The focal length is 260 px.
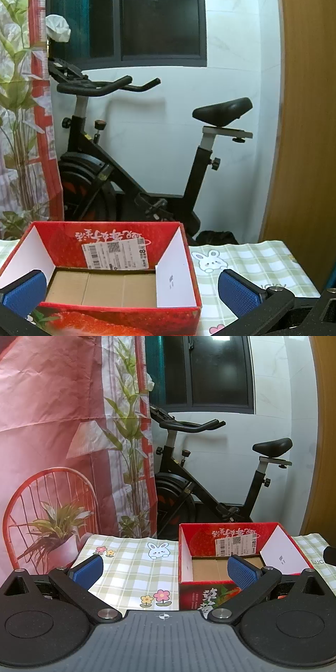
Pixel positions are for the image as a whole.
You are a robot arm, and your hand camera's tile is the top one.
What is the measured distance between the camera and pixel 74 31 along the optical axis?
1509mm

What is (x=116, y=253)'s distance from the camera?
1.701 feet

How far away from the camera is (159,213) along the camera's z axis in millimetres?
998

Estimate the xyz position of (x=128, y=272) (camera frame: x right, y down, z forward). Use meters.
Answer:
(-0.082, 0.223, 0.534)

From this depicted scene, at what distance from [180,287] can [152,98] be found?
3.708ft

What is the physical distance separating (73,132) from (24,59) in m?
0.439

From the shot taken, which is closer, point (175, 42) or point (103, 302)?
point (103, 302)

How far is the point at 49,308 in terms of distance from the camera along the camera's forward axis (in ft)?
0.933

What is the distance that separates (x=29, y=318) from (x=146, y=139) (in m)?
1.194

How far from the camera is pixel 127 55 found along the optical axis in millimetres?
1452

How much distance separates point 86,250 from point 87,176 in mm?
743

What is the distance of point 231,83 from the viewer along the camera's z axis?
126.4 cm

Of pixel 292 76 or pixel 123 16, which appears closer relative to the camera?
pixel 292 76

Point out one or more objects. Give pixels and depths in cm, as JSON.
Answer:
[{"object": "red strawberry-printed cardboard box", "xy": [109, 281], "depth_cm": 50.7}]

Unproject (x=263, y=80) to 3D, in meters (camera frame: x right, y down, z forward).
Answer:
(0.460, -0.425, 1.161)

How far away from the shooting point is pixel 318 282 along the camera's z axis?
2.518 ft

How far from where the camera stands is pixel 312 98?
63.6 centimetres

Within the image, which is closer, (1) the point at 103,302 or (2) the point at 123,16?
(1) the point at 103,302
